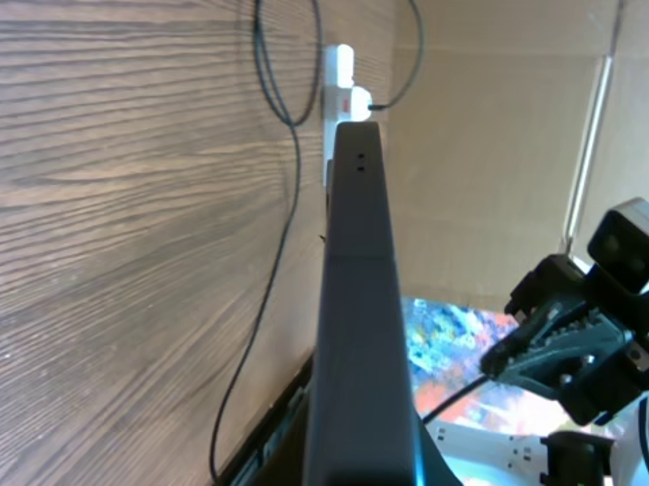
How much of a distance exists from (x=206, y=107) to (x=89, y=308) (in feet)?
0.64

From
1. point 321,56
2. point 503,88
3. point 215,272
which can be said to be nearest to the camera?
point 215,272

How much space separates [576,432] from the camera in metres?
0.51

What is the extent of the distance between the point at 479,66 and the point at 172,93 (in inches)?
30.00

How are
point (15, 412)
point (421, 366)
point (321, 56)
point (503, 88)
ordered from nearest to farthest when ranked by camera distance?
point (15, 412)
point (321, 56)
point (503, 88)
point (421, 366)

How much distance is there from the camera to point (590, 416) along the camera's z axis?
0.26 m

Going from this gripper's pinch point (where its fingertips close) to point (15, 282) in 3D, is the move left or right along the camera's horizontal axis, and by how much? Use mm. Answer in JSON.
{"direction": "left", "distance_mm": 183}

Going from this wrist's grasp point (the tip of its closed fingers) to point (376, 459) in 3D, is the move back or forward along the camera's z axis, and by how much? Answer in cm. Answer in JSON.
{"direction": "back", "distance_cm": 3.8}

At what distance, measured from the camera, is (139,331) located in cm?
36.3

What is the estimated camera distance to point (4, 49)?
0.24m

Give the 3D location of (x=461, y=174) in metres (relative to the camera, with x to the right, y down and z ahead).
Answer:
(0.318, -0.158, 0.992)

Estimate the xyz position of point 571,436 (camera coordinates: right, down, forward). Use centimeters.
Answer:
(29.9, 23.6, 50.4)

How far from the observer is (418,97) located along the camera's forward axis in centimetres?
98.3

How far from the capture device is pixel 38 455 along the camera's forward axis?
0.29m

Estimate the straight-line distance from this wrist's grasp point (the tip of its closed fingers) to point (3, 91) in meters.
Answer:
0.26

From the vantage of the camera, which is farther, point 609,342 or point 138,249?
point 138,249

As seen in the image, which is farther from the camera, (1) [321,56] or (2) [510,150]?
(2) [510,150]

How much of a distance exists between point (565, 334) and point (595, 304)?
0.04 metres

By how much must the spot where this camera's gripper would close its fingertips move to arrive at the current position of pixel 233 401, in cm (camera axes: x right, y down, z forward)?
(-11.3, 15.0, 42.5)

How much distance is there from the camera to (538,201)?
0.94 m

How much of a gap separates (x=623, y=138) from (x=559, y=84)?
0.17m

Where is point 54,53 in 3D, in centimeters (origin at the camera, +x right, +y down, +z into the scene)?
(-15.5, -11.0, 26.7)

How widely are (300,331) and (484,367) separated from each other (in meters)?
0.47

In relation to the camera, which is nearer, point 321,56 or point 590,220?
point 321,56

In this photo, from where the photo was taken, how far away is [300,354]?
2.306ft

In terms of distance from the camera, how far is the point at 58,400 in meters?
0.30

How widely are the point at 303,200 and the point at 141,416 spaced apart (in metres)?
0.35
